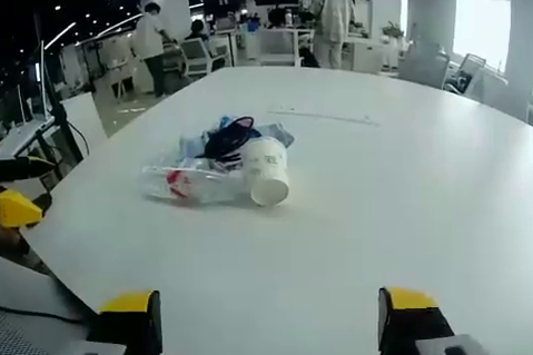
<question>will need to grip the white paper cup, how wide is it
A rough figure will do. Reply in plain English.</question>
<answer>Edge to edge, the white paper cup spans 57 mm.</answer>
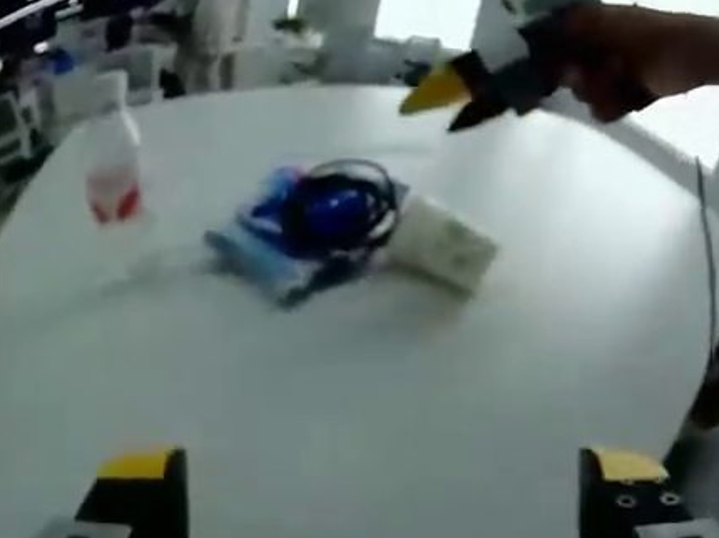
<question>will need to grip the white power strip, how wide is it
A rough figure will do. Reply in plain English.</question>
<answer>Edge to edge, the white power strip spans 56 mm.</answer>
